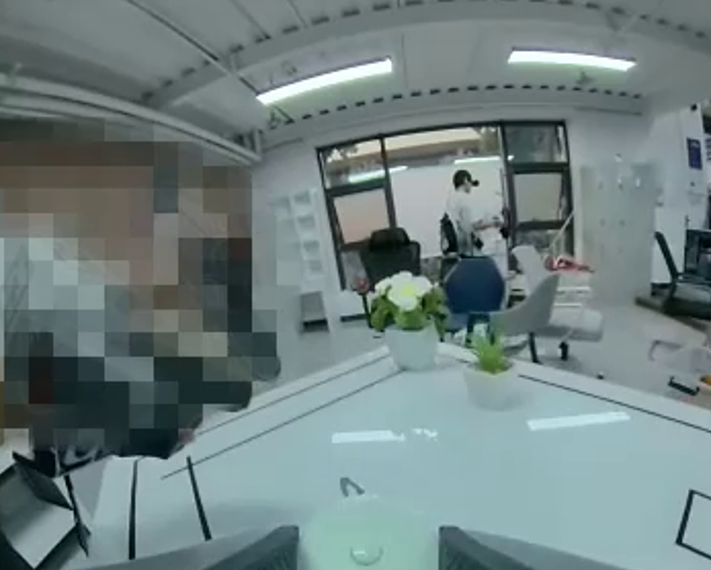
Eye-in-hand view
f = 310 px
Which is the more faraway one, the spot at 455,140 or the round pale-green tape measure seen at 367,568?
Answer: The spot at 455,140
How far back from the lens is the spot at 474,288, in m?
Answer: 2.144 m
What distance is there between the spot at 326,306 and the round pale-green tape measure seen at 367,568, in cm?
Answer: 418.3 cm
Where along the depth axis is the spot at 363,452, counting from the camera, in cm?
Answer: 28.8 cm
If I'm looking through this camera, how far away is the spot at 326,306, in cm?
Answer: 423.0 cm
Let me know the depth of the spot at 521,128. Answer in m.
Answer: 4.086 m
